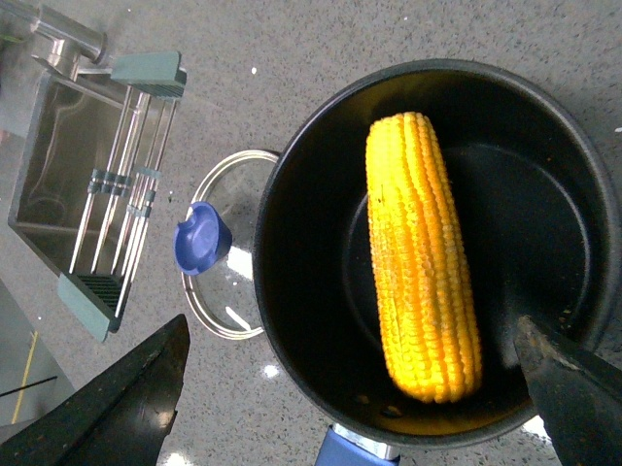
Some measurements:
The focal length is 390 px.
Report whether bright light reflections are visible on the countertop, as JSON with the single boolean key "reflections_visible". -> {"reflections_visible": true}
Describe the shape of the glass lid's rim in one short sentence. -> The glass lid's rim is round.
Find the depth of the surface at [407, 118]. Report lengths in millimetres. -> 207 millimeters
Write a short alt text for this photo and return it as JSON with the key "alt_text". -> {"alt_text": "A yellow corn cob in a black pot on a speckled grey countertop, with a glass lid and a sink beside it."}
How far is the pot at pixel [311, 291] located from the cob at pixel [423, 257]? Report lengths in millimetres. -> 83 millimeters
Measure how far the surface at [363, 212] and the surface at [94, 313] are from each other. Report lengths in millimetres. -> 426 millimeters
How far is the surface at [200, 97] from where the picture was taken? Report lengths in millimetres. -> 433 millimeters
